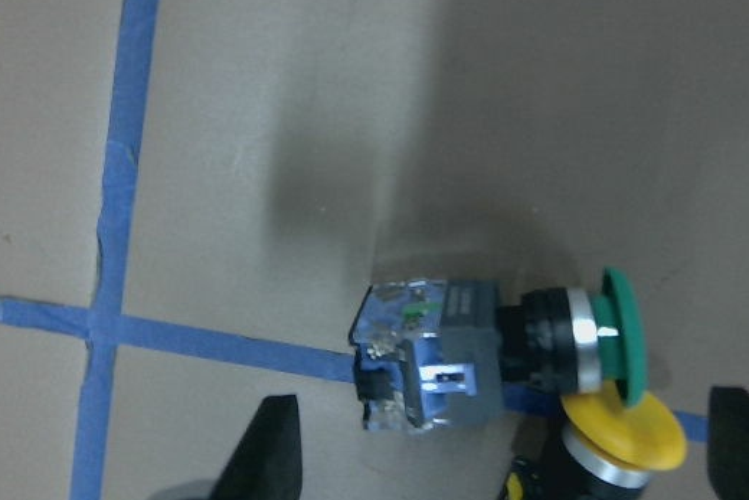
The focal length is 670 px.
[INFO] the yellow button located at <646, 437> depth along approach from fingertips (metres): 0.03
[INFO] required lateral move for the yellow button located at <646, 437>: right
